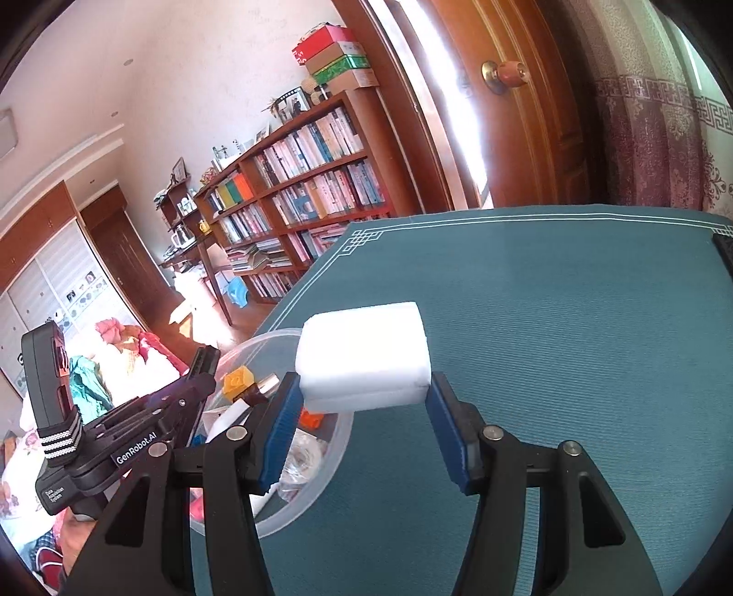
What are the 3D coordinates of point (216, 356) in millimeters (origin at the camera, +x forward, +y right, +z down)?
(215, -123, 44)

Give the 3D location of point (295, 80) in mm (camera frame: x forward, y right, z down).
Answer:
(1032, -327, -1110)

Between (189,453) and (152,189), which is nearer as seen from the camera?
(189,453)

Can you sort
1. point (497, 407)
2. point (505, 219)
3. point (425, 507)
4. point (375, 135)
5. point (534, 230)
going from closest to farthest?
point (425, 507) < point (497, 407) < point (534, 230) < point (505, 219) < point (375, 135)

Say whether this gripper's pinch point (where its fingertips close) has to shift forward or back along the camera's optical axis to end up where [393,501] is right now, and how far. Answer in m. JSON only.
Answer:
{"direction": "forward", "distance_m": 0.024}

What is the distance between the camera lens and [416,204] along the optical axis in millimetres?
1188

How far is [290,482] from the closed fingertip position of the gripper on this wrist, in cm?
9.0

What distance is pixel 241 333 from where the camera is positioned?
2005mm

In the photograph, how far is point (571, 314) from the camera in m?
0.20

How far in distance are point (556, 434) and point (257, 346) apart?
29.8 cm

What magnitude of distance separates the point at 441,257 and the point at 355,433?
0.794ft

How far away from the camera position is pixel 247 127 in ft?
4.46

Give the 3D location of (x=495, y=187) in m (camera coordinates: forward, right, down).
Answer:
(0.453, 0.253, -0.222)

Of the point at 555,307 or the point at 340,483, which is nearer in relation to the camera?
the point at 340,483

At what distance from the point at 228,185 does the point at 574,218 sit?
1931 millimetres

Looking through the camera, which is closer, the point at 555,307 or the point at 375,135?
the point at 555,307

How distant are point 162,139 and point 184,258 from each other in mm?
1283

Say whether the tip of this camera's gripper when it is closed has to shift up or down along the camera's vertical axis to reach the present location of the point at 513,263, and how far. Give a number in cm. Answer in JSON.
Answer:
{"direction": "up", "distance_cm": 8.4}

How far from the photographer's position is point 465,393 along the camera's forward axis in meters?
0.20

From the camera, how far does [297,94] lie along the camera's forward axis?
39.91 inches

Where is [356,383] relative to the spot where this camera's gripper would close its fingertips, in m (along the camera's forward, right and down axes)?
(-0.016, -0.003, -0.004)

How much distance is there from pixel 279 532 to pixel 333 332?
16.9 cm

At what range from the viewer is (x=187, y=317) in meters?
2.90

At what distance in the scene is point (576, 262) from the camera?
0.777 ft

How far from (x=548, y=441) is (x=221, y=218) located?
221.5 cm

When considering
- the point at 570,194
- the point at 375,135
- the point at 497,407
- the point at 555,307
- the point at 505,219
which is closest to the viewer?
the point at 497,407

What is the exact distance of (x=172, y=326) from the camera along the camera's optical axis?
2912 mm
